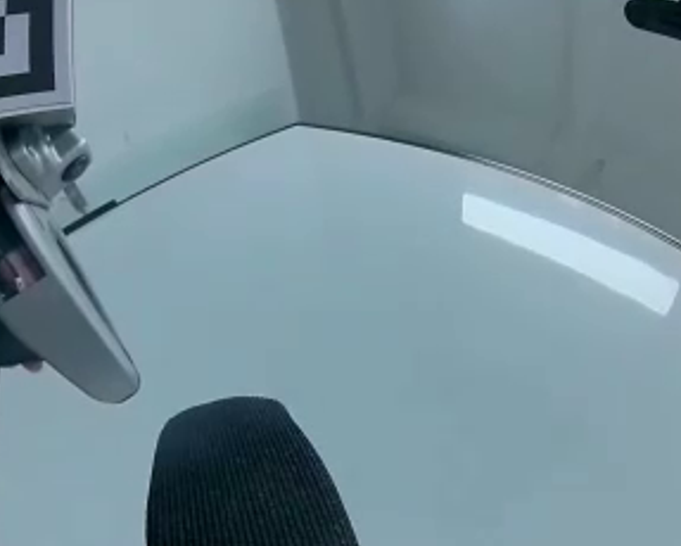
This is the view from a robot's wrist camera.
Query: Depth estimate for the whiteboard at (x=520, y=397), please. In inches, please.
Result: Approx. 10.5 inches
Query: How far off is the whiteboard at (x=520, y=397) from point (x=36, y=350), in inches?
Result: Approx. 12.4 inches
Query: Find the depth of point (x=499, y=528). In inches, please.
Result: Approx. 7.3 inches
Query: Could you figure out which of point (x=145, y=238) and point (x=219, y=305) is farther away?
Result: Point (x=145, y=238)
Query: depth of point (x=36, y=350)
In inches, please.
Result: Approx. 4.3 inches
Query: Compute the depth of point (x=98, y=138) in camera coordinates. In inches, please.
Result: Approx. 62.9 inches
